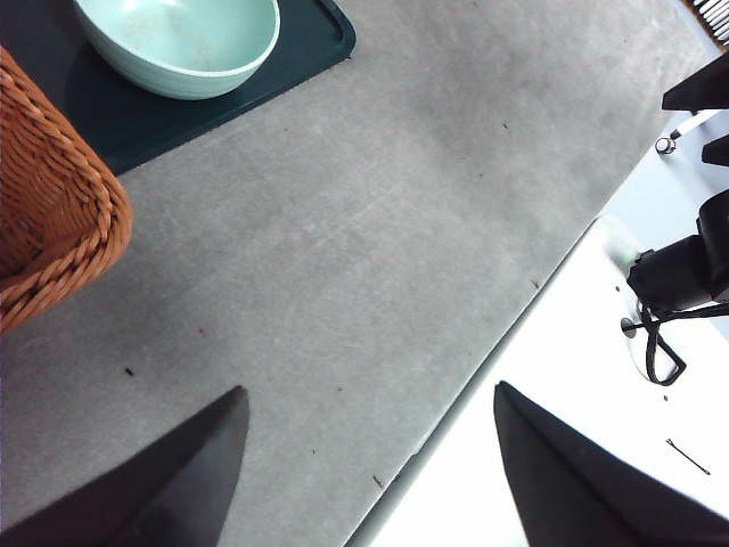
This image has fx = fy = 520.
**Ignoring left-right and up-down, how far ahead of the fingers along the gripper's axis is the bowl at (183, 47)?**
about 28.6 cm

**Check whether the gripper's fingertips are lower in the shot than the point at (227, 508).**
no

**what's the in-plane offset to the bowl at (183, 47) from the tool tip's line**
13.2 cm to the left and 9.2 cm up

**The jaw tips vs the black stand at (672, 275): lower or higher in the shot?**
lower

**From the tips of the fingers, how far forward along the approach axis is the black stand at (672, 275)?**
about 32.9 cm

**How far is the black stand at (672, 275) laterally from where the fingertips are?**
26.6 cm to the right

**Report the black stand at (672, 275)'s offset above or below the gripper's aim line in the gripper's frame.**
9.2 cm down

